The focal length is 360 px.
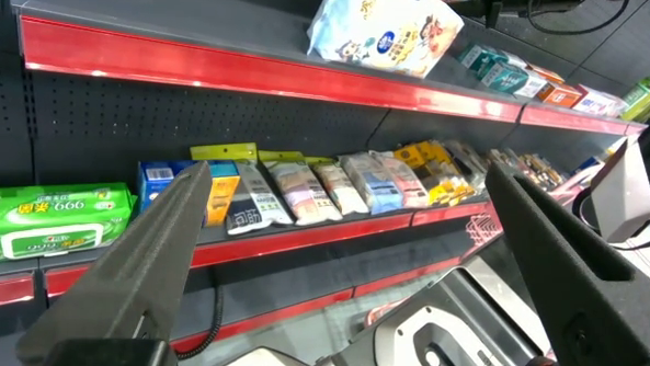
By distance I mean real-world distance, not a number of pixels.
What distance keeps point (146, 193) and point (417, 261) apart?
126.5cm

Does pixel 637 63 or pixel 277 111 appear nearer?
pixel 277 111

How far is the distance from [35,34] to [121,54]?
61 mm

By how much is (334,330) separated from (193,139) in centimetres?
86.0

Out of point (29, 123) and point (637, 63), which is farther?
point (637, 63)

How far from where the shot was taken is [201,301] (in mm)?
1027

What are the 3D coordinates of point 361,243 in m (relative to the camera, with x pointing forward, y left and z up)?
(1.463, -0.147, -0.251)

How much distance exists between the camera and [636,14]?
4.180 ft

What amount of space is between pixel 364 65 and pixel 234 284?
0.846 metres

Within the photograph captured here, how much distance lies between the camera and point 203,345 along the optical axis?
0.978m

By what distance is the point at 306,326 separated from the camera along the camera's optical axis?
123.4 centimetres

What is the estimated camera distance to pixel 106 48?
32.0 centimetres

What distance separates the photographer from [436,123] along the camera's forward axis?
124.2cm

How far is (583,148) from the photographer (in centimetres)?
205.2

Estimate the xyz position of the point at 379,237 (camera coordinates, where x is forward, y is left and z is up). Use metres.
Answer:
(1.535, -0.234, -0.235)

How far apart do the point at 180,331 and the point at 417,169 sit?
84.6cm

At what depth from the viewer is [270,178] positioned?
875 mm

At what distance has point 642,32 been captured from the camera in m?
1.396

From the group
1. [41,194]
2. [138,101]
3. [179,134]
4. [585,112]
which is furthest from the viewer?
[585,112]

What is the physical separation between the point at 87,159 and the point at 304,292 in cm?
77.6

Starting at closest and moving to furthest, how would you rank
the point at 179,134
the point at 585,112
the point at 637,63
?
1. the point at 179,134
2. the point at 585,112
3. the point at 637,63

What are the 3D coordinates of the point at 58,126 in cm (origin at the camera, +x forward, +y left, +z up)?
(62.3, 46.8, 9.9)

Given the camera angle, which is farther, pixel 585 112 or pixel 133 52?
pixel 585 112
